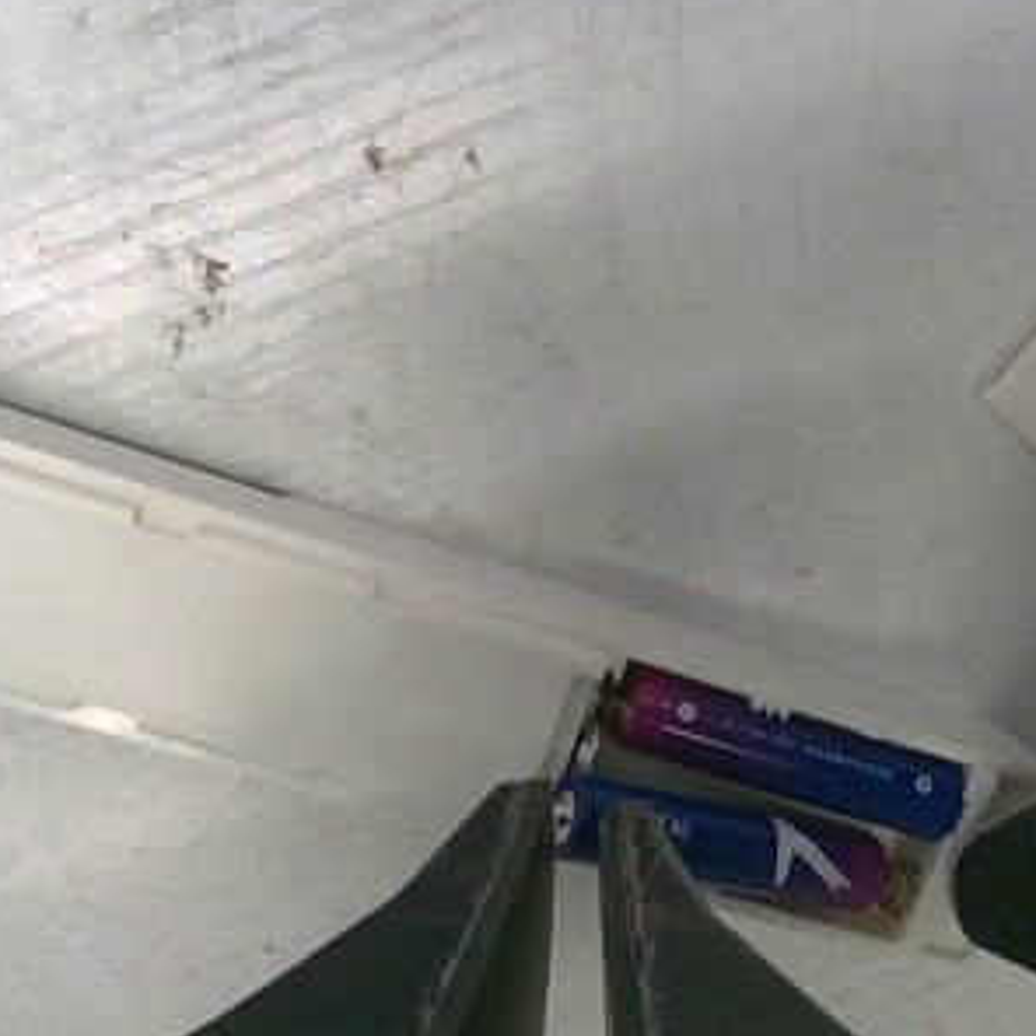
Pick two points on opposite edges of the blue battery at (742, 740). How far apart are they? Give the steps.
Physical size ≈ 4.5 cm
Edges: (611, 699), (965, 810)
Size in pixels = √((965 − 611)² + (810 − 699)²) = 371 px
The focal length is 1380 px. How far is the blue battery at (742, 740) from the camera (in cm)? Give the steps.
Distance from the camera = focal length × physical size / size in pixels = 1380 × 4.5 / 371 = 16.7 cm
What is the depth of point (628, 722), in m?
0.16
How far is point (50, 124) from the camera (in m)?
0.15
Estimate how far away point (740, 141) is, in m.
0.16
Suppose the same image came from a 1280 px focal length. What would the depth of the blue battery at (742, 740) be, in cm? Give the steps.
Distance from the camera = focal length × physical size / size in pixels = 1280 × 4.5 / 371 = 15.5 cm
